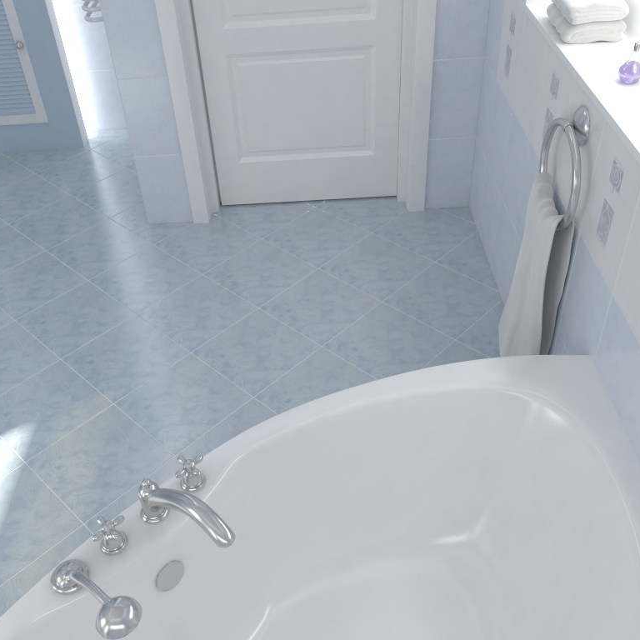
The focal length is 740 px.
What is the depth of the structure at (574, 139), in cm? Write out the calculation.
Opposite edges: (580, 105), (561, 229)
Actual size ≈ 32.8 cm
Size in the image = √((580 - 561)² + (229 - 105)²) = 125 px
Distance from the camera = focal length × actual size / size in the image = 740 × 32.8 / 125 = 194.2 cm
